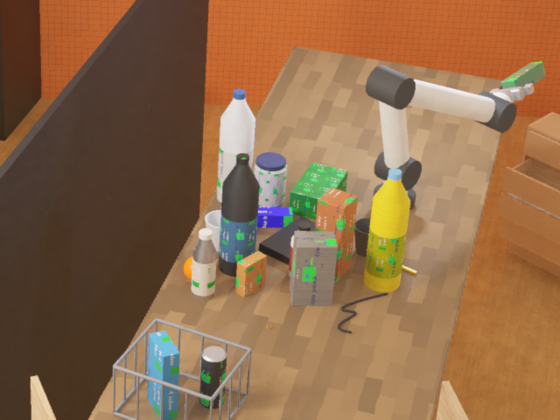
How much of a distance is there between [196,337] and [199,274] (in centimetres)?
16.1

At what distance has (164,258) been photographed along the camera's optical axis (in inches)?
188.00

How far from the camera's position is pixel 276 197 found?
389.3 cm

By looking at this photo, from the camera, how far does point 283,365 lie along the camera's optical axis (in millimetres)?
3354

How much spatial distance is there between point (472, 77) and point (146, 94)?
3.460ft

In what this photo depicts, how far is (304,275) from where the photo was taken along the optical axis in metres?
3.503

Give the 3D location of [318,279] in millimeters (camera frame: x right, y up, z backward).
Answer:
(91, -162, -3513)

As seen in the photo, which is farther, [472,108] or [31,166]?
[472,108]

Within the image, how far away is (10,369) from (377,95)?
110.7 centimetres

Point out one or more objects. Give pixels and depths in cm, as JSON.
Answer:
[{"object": "box", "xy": [339, 222], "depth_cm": 356.3}]

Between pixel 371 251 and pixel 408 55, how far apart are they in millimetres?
2816

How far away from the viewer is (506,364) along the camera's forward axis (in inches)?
195.32

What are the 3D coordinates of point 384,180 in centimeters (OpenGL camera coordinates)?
(27.3, 7.6, -393.2)

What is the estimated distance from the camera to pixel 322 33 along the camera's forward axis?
621.0 centimetres

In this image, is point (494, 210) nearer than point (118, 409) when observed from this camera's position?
No

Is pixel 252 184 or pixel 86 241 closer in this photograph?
pixel 252 184

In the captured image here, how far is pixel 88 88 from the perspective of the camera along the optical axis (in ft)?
12.132

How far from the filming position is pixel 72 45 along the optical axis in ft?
20.314
